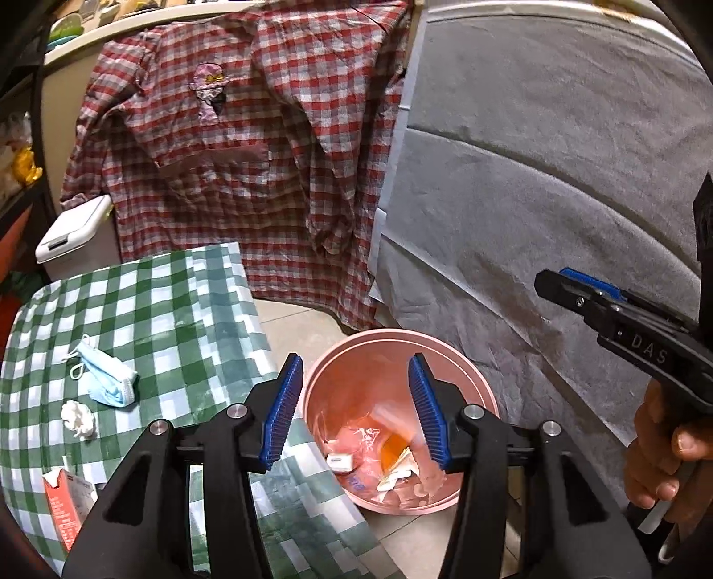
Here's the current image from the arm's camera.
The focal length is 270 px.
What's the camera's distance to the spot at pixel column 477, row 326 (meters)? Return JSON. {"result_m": 0.355}
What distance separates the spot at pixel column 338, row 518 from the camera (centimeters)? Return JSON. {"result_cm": 16.5}
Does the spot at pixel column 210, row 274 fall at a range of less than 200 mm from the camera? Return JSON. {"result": false}
